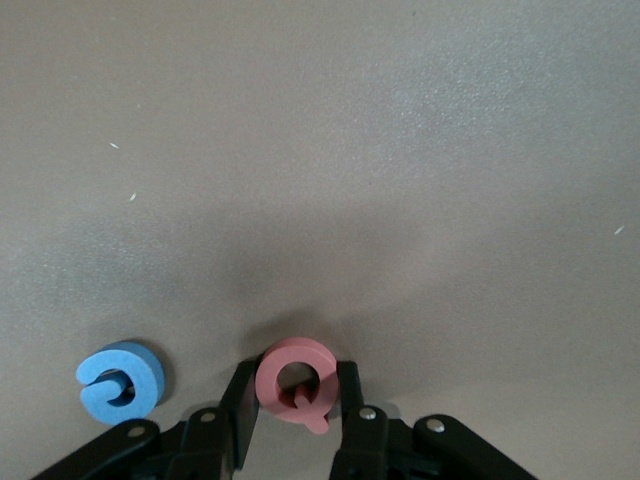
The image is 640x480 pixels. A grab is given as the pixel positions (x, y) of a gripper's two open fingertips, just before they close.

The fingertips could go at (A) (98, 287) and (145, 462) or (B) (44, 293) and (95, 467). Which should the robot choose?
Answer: A

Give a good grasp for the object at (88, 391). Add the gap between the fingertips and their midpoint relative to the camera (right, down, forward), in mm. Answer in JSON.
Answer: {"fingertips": [[63, 391], [187, 363]], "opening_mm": 53, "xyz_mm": [-80, 55, 155]}

